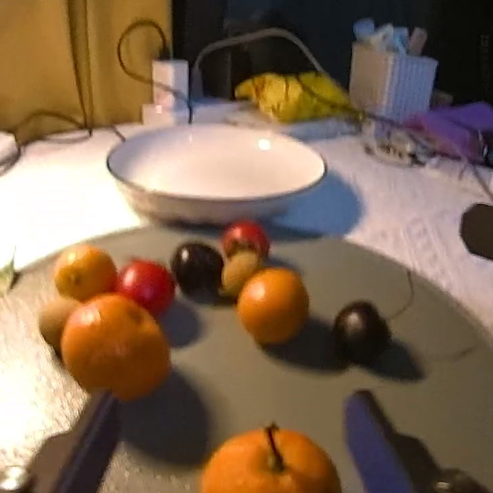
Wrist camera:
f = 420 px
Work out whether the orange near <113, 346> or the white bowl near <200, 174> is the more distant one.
My answer is the white bowl.

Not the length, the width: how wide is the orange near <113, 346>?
Best guess: 4.3 cm.

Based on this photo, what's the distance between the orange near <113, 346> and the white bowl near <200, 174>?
Estimated: 23.8 cm.

